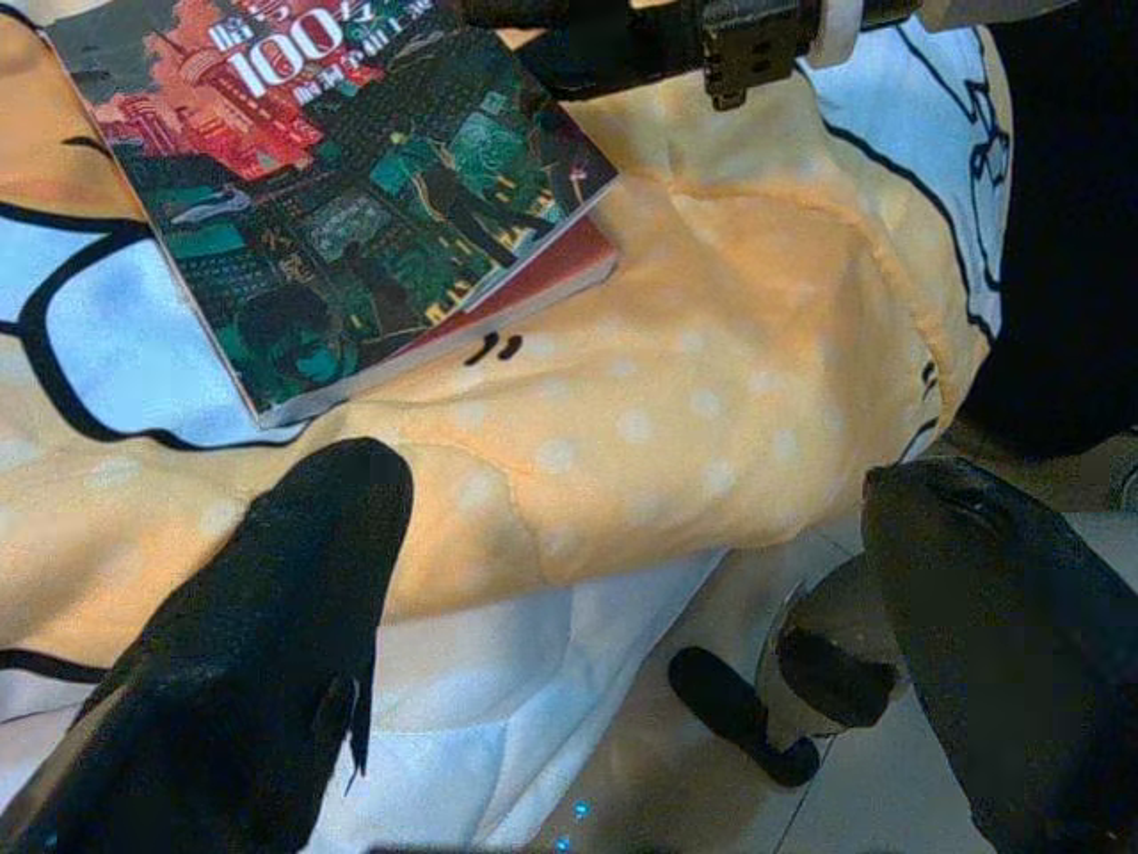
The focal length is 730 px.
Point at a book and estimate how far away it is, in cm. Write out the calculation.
Location: (352, 173)
Edge pixels: (157, 236), (507, 50)
Size in pixels = √((507 - 157)² + (236 - 50)²) = 396 px
Actual size ≈ 13.6 cm
Depth = focal length × actual size / size in pixels = 730 × 13.6 / 396 = 25.1 cm
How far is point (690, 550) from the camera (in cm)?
23.6
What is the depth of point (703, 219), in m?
0.286
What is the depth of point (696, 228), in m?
0.284
